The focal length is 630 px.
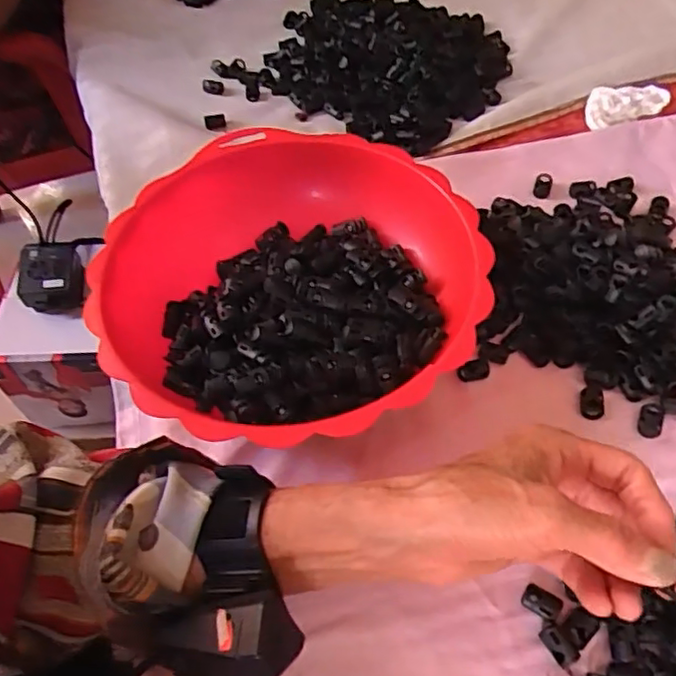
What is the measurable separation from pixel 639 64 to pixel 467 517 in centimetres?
51.1

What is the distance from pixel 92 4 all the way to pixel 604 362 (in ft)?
2.15

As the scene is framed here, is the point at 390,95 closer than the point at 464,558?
No

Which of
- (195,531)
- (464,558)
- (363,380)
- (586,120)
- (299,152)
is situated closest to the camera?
(464,558)

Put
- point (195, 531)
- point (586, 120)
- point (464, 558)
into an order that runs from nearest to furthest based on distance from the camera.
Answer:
point (464, 558), point (195, 531), point (586, 120)

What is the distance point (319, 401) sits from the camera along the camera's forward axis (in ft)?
1.19

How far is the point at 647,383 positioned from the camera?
39.5cm

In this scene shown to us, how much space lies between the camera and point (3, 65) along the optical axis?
0.73m

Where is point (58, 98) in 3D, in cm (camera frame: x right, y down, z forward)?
(-34.4, -29.5, 77.3)

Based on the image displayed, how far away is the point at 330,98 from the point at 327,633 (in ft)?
1.53

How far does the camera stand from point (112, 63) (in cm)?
63.2

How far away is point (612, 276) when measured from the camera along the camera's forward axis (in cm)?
42.2

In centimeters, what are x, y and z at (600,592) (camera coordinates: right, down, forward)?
(11.8, 11.4, 28.2)

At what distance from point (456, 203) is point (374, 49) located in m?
0.27

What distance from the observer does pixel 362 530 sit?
0.920 ft

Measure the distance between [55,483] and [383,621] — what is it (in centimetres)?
19.2

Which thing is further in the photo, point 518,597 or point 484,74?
point 484,74

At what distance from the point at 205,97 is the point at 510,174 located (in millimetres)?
303

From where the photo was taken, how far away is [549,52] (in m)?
0.61

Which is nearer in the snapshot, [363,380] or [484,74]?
[363,380]

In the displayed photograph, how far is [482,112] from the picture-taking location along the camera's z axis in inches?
22.48

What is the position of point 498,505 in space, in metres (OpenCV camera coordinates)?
(0.067, 0.070, 0.261)

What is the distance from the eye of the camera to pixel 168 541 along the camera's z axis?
0.30m
